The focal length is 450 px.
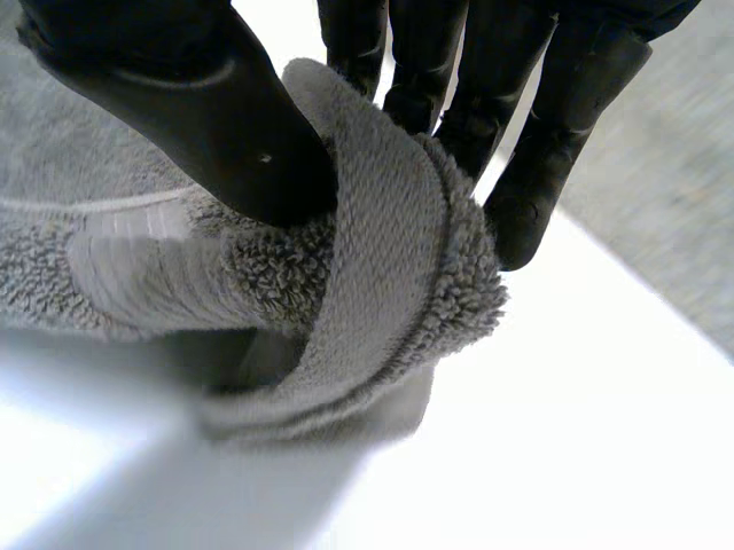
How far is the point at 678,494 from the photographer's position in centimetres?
33.5

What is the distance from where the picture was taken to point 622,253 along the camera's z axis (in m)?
0.639

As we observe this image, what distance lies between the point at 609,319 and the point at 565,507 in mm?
283

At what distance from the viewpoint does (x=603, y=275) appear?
0.579 m

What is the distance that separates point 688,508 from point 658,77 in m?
0.487

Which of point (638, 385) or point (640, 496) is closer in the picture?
point (640, 496)

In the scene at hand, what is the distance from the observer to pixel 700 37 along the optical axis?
520 mm

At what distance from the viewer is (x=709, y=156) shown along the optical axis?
550 mm

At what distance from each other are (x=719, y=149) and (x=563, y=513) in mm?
511

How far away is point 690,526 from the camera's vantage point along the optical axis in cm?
31.7

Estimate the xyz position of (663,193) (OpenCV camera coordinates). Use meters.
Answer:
(0.395, -0.103, 0.588)

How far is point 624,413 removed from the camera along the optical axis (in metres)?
0.372

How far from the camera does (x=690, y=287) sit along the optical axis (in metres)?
0.606

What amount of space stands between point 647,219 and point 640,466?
1.294ft

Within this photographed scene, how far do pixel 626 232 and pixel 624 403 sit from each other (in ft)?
1.084

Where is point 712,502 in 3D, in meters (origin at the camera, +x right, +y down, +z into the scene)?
(0.274, 0.182, 0.352)

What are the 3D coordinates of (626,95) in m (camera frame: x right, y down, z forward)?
(0.339, -0.226, 0.575)

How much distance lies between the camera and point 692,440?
0.400 m

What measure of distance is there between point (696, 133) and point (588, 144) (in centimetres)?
12.0
